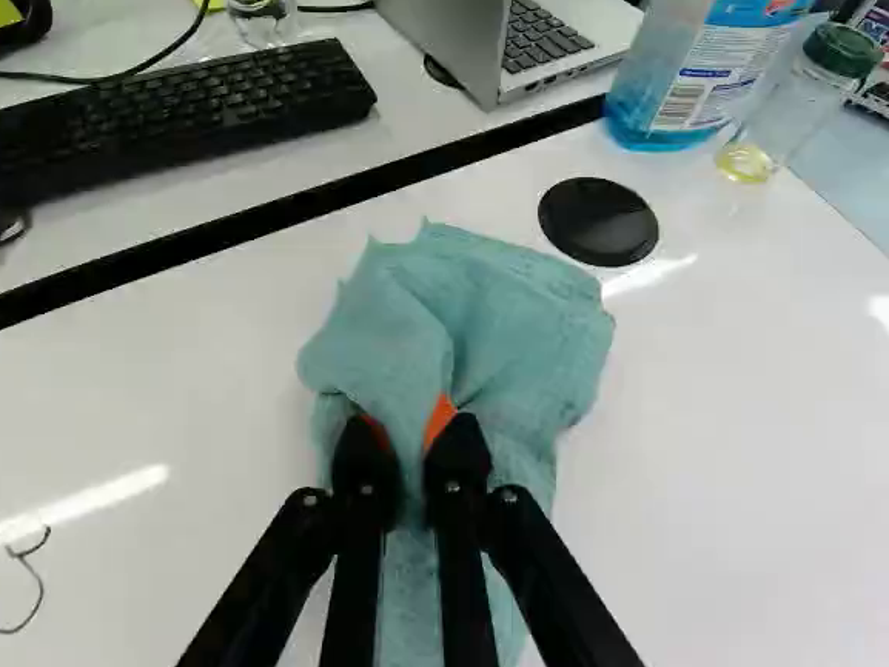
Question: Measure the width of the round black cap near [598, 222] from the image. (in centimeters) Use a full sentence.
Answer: To fit around the round black cap near [598, 222], the fingers should spread 9.1cm.

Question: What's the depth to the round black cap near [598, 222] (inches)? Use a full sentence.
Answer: From the lens, the round black cap near [598, 222] is about 11.2in away.

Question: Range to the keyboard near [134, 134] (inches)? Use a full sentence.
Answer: The keyboard near [134, 134] sits 11.1in from the camera.

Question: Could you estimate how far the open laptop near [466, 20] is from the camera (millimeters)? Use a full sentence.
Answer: From the lens, the open laptop near [466, 20] is about 295mm away.

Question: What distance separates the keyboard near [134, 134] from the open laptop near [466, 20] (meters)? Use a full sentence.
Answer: From the keyboard near [134, 134] to the open laptop near [466, 20] it is 0.277m.

